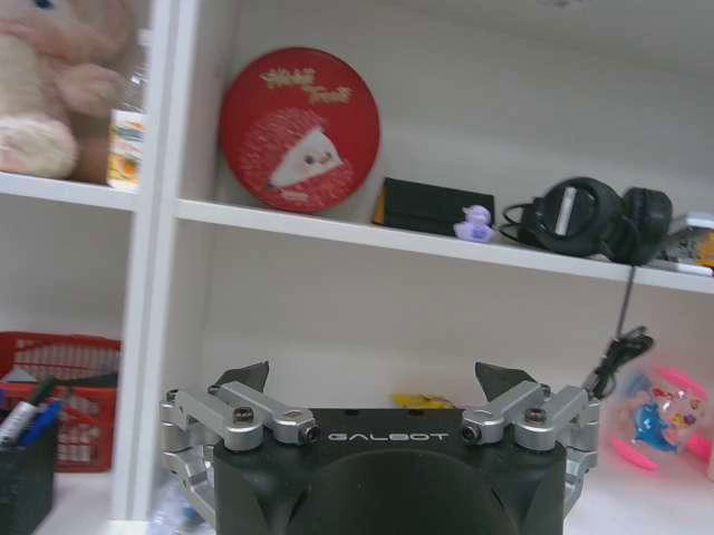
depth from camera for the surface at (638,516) Maybe 60.2cm.
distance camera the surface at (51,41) About 50.6cm.
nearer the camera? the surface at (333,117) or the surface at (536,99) Should be the surface at (333,117).
